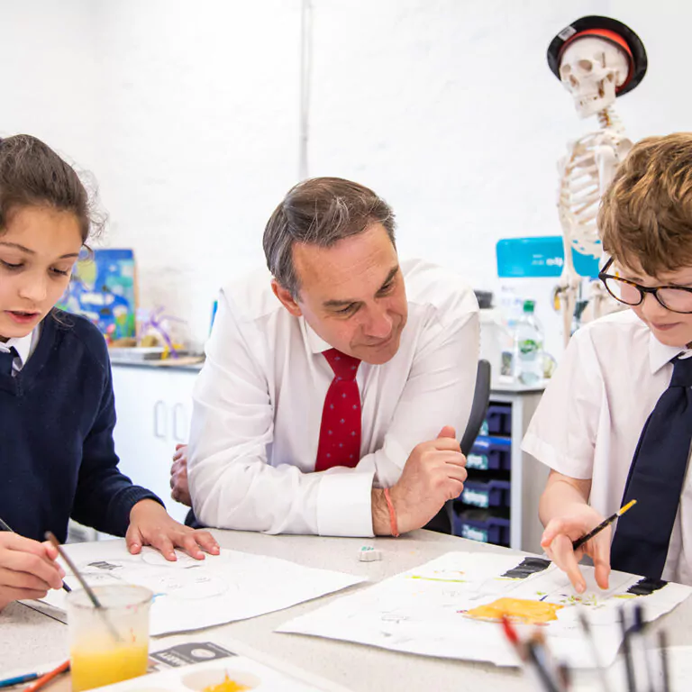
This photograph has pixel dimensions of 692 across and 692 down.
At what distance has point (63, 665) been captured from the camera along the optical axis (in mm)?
785

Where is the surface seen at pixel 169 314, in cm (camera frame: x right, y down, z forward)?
(-95, -17, 435)

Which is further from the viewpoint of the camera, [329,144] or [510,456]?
[329,144]

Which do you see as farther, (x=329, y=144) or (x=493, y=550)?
(x=329, y=144)

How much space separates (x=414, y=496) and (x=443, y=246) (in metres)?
2.14

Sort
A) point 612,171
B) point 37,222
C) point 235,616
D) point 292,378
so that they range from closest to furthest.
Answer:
point 235,616, point 37,222, point 292,378, point 612,171

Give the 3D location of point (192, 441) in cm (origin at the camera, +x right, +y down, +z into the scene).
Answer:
(-31, 19, 160)

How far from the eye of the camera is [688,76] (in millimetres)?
2740

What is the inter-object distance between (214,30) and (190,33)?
0.53 ft

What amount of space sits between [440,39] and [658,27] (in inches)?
36.2

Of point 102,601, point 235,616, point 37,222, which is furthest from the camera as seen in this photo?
point 37,222

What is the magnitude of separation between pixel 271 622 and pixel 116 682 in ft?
0.95

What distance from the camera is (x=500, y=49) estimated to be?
320 centimetres

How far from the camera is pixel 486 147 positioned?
3.25m

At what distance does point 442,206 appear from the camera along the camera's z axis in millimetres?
3387

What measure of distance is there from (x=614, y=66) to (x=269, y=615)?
210 cm

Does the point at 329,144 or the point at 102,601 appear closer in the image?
the point at 102,601

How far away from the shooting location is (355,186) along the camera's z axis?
157 cm

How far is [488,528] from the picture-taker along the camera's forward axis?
266 cm

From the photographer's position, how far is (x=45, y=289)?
1.25 meters

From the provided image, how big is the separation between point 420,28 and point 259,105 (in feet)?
3.25

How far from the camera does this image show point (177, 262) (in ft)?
14.3

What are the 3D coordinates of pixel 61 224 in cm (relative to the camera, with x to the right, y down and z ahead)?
(-45, -19, 128)
